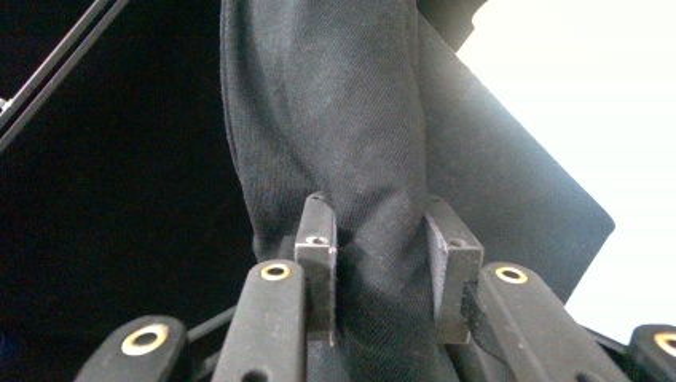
1. I want the one farther from the camera, point (330, 247) or point (166, 96).
point (166, 96)
2. closest to cam between point (270, 190) and the cloth @ (351, 159)?
That's the cloth @ (351, 159).
3. Depth of point (99, 116) minus depth of point (372, 257)? Answer in m.
0.630 m, approximately.
4. Which is nearer to the camera, would you say: point (31, 126) or point (322, 169)?
Pretty sure it's point (322, 169).
5. How far is point (270, 190) located from the cloth @ (351, 159)? Answer in m.
Around 0.049 m.
6. Next, the distance between point (99, 116) and point (322, 169). Answer in m.
0.799 m or so.
